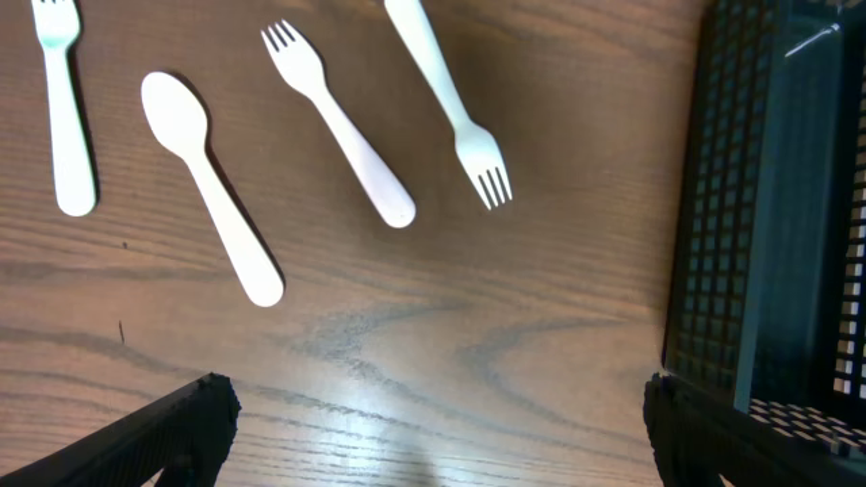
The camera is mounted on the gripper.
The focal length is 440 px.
- Which direction, left or right, do you sweep the white plastic handle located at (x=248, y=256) to get it closer to the gripper, as the camera sees it?
= right
- Placing a thin print of this photo face down on a lightbox and looking down through the paper, which side would the white plastic handle appear on: right or left?
= right
